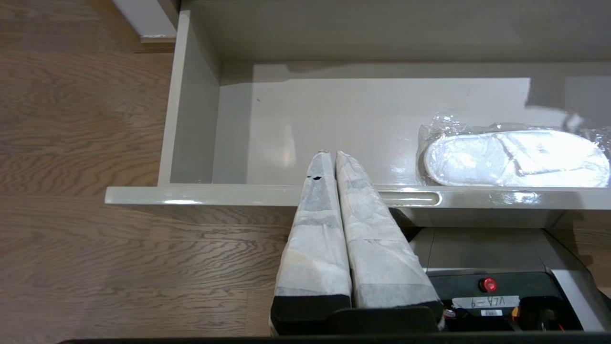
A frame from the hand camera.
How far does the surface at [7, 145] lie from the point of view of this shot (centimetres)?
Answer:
Around 101.9 cm.
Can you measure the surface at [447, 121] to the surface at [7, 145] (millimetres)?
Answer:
Just about 1324 mm.
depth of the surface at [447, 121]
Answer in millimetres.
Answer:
I'd estimate 558 mm.
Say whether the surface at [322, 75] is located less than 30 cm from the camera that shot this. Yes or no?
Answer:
No.
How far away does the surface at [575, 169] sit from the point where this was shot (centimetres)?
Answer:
The camera is 49.1 cm from the surface at [575, 169].
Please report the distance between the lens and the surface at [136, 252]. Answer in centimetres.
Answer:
The depth is 91.2 cm.
